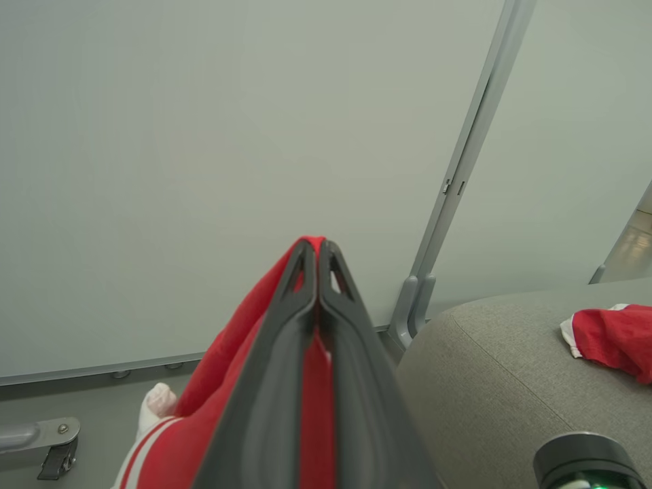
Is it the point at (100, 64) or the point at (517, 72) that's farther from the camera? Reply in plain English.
When the point at (100, 64) and the point at (517, 72) are compared by camera distance, the farther is the point at (517, 72).

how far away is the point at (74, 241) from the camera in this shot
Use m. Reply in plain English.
From the viewpoint of this photo, the point at (74, 241) is 0.473 meters away.

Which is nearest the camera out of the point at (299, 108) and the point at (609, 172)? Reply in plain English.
Comparing the point at (299, 108) and the point at (609, 172), the smaller distance from the camera belongs to the point at (299, 108).

